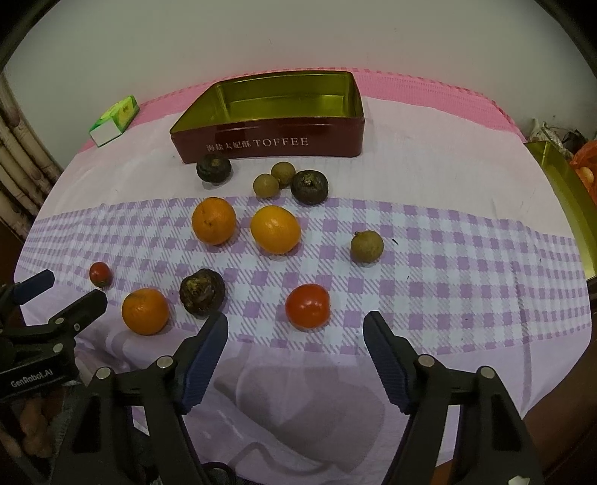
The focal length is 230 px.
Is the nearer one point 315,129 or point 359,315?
point 359,315

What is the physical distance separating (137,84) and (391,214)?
28.78 inches

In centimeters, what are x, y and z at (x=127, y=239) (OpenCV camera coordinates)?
(-20.3, -0.6, 22.1)

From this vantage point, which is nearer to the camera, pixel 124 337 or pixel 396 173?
pixel 124 337

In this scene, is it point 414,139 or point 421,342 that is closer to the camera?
point 421,342

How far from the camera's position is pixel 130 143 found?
0.353m

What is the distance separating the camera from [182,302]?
0.161 m

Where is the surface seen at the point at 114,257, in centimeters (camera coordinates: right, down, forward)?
(-21.6, 1.5, 21.0)

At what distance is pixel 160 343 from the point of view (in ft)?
0.521

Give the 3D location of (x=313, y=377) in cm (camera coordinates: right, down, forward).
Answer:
(1.1, 9.3, 14.2)

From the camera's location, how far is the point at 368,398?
0.130m

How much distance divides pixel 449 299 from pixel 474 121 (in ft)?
1.225

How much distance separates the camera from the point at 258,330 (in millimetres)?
162

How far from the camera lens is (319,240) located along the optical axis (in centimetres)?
19.5

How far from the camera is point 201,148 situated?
0.252 metres

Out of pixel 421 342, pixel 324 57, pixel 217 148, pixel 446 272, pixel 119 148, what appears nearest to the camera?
pixel 421 342

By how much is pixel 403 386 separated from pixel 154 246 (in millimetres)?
242

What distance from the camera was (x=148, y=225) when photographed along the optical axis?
22.6 centimetres

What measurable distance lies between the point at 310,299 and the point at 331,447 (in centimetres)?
11.1

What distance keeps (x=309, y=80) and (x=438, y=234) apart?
1.013 feet

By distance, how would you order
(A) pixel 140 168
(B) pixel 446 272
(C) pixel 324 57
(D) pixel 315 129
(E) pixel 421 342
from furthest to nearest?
(C) pixel 324 57, (A) pixel 140 168, (D) pixel 315 129, (B) pixel 446 272, (E) pixel 421 342

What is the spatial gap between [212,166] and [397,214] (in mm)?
193

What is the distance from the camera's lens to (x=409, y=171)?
0.760 ft
